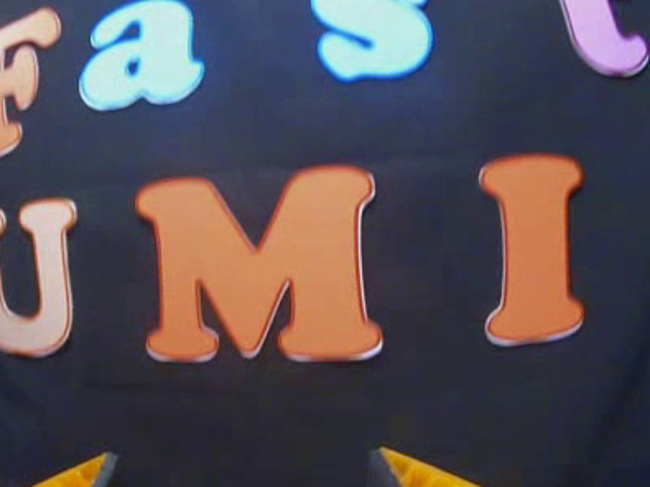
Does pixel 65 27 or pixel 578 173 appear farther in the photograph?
pixel 65 27

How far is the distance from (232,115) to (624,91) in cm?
66.2

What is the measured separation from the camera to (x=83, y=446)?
829 millimetres

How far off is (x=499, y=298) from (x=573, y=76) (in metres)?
0.430

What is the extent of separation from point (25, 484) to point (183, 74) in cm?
95.3

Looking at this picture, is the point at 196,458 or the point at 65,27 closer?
the point at 196,458

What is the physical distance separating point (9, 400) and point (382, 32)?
40.15 inches

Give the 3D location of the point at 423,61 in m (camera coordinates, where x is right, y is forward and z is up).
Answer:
(0.165, 0.809, 0.329)

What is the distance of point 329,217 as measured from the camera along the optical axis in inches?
31.53

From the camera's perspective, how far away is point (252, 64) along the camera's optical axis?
32.88 inches

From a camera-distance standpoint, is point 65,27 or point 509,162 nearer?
point 509,162

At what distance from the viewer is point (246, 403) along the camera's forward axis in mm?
803

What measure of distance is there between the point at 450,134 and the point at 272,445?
616mm

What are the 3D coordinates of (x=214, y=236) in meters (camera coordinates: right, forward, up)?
(-0.169, 0.817, 0.013)

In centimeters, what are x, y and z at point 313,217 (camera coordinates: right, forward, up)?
(-1.6, 80.3, 4.3)

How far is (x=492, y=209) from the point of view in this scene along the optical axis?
2.581 feet

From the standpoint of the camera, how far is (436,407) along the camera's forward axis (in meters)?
0.778

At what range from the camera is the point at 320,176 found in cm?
80.6

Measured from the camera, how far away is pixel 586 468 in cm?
76.0

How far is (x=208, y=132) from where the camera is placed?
2.738ft

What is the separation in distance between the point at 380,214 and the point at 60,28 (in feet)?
2.437
